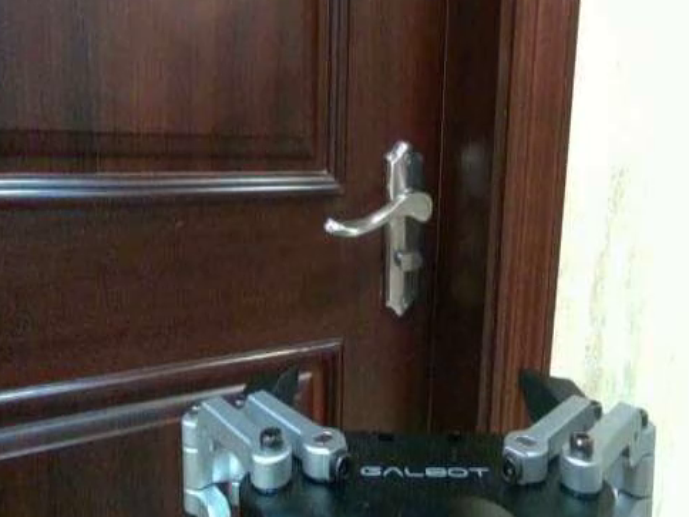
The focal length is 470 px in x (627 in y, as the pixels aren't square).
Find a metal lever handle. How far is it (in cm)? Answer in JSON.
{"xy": [413, 205], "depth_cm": 50.3}
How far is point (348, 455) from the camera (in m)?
0.142
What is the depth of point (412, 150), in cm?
54.2
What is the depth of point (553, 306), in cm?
49.7
